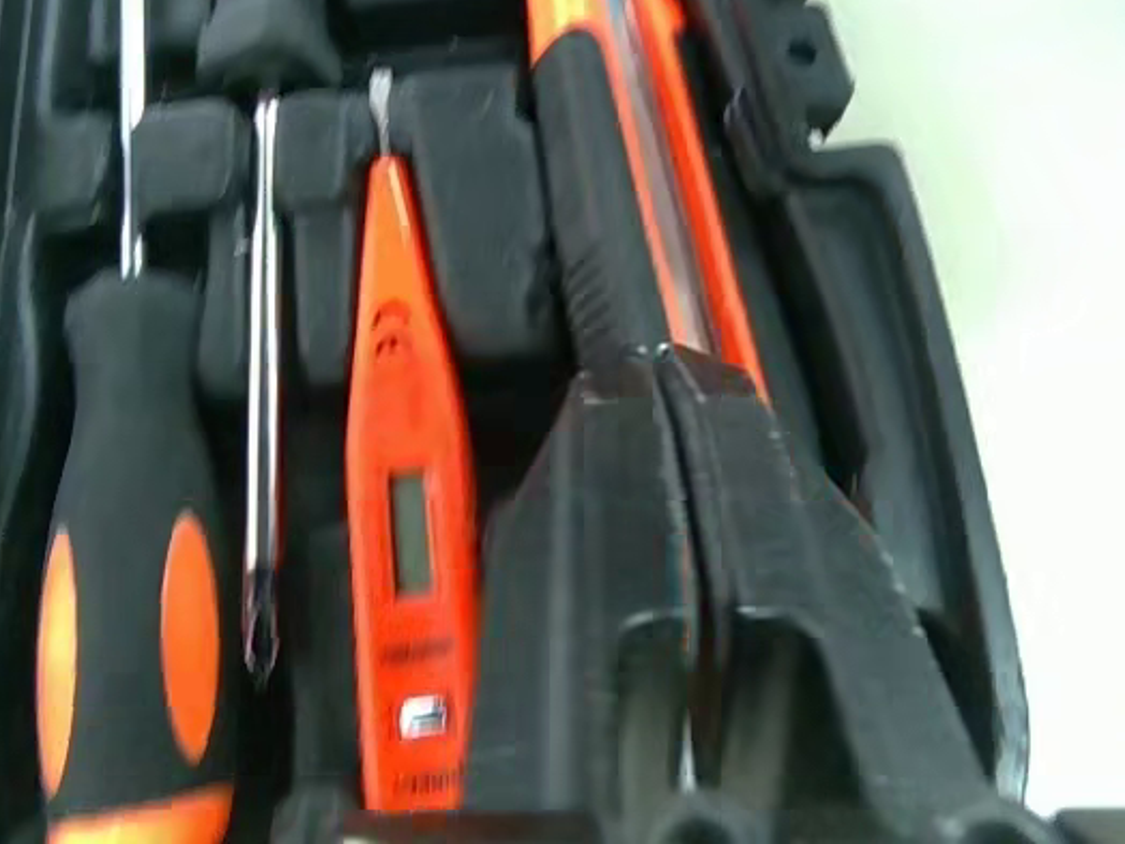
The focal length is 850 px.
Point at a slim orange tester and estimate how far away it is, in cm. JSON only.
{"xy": [408, 525], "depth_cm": 11.6}
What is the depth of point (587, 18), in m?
0.14
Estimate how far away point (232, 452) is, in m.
0.13
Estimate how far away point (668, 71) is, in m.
0.14
